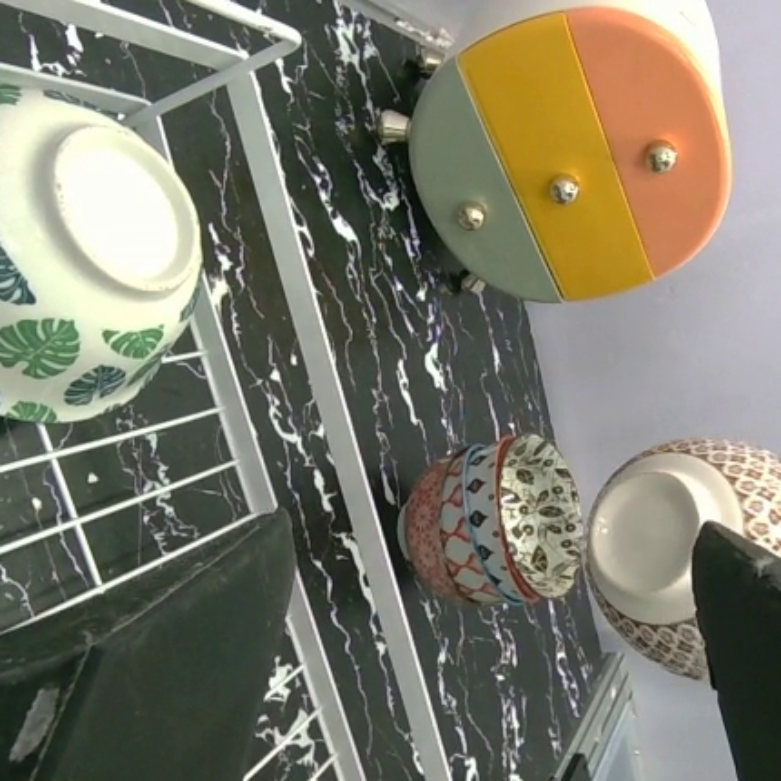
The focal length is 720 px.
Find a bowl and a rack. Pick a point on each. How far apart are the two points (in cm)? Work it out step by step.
Bowl: at (64, 226), depth ≈ 20.9 cm
Rack: at (48, 458), depth ≈ 29.2 cm
Gap in the image plane ≈ 9.1 cm
Depth gap = 29.2 - 20.9 = 8.3 cm
Straight-line distance = √(gap in the image plane² + depth gap²) = √(9.1² + 8.3²) = 12.3 cm
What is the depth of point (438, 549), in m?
0.464
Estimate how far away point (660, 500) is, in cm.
27.5
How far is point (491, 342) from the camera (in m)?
0.709
